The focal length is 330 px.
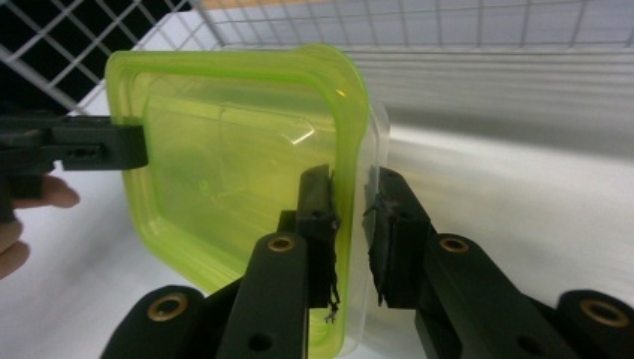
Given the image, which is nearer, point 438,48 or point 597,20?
point 597,20

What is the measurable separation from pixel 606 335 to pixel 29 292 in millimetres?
374

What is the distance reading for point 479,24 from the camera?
0.21m

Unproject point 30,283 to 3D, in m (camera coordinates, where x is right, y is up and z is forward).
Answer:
(-0.248, -0.091, 0.281)

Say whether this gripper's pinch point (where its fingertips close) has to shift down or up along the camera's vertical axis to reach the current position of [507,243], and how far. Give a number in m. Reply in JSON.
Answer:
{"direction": "down", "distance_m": 0.023}

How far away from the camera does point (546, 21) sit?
0.20 meters

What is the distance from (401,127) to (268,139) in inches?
3.79

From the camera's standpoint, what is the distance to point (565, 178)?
0.15m

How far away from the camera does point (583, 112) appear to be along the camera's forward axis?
0.17 m

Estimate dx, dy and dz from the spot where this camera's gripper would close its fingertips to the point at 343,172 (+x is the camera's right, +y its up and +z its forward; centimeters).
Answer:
(-0.1, 0.8, -2.0)

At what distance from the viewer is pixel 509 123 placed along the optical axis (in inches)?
7.10

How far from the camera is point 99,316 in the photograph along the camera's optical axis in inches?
9.18

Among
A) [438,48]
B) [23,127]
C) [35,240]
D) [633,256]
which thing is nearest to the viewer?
[633,256]

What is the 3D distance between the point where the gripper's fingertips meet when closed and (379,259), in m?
0.03

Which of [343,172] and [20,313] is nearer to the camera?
[343,172]

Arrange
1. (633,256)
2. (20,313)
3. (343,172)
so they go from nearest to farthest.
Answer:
(343,172) < (633,256) < (20,313)

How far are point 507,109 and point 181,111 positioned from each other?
182 millimetres

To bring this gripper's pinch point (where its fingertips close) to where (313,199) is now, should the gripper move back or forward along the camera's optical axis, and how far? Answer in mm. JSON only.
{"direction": "back", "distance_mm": 27}

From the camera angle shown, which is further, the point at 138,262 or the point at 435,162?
the point at 138,262

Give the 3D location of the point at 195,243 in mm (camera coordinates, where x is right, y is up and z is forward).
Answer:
(-73, -39, 197)

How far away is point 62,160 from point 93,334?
136 millimetres

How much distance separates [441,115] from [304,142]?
109mm

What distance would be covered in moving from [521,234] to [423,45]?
0.15m

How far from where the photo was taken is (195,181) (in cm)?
18.3

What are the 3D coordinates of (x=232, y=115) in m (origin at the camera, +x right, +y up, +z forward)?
(-0.042, 0.032, 0.162)

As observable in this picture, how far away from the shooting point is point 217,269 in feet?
0.61

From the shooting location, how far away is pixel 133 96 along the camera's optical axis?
0.18 meters
